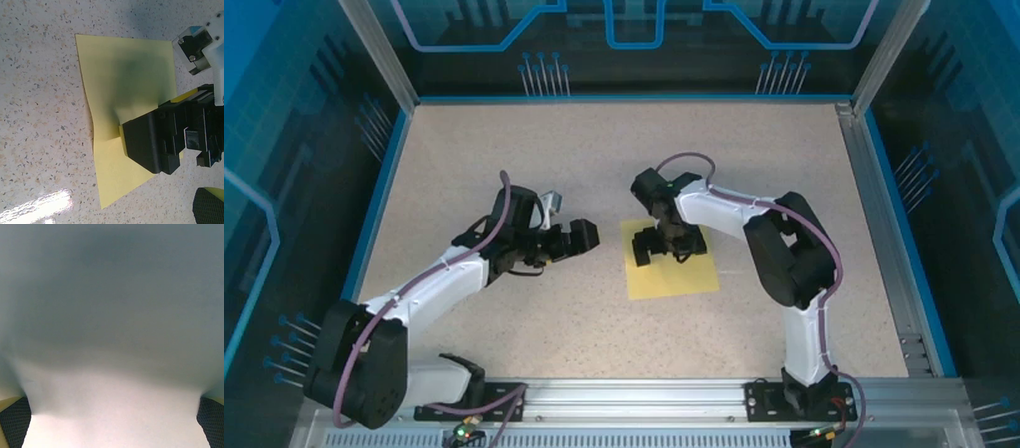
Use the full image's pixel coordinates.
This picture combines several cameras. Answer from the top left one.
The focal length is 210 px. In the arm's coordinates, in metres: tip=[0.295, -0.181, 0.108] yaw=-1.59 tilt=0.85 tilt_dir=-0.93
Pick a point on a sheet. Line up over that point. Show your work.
Sheet: pixel (131, 82)
Where the gripper would land: (12, 162)
Error right in the picture ≈ 0.148 m
Error up in the picture ≈ 0.082 m
Picture right, in the arm's axes = (cos(yaw), sin(yaw)) = (cos(-1.59), sin(-1.59)) = (-0.019, -1.000)
Picture up, in the arm's axes = (-sin(yaw), cos(yaw)) = (1.000, -0.019)
Move = error right × picture right + error up × picture up = 0.148 × (-0.019, -1.000) + 0.082 × (1.000, -0.019) = (0.079, -0.150) m
Goal = tip + move = (0.295, -0.181) + (0.079, -0.150) = (0.374, -0.331) m
Distance to move = √(0.079² + (-0.150)²) = 0.170 m
Lined up before moving (within 0.02 m)? 0.170 ≥ 0.02, so no
